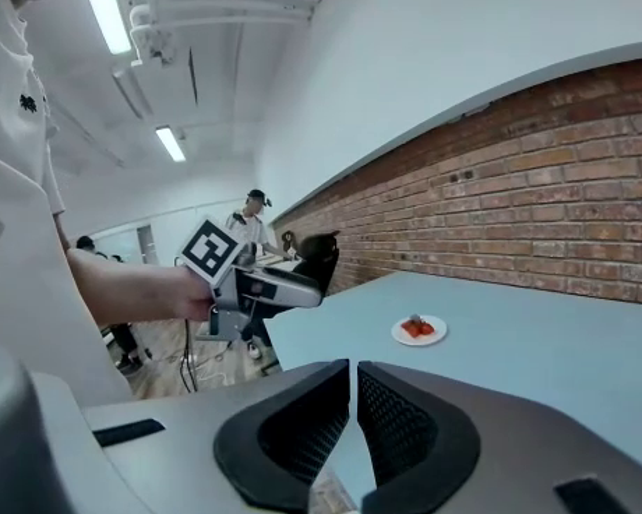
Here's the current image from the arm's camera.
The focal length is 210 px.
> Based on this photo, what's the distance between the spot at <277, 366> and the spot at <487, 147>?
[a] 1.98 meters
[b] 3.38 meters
a
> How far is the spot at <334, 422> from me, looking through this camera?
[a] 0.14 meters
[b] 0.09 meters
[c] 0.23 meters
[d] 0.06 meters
b
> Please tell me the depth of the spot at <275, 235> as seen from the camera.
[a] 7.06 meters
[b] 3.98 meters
b
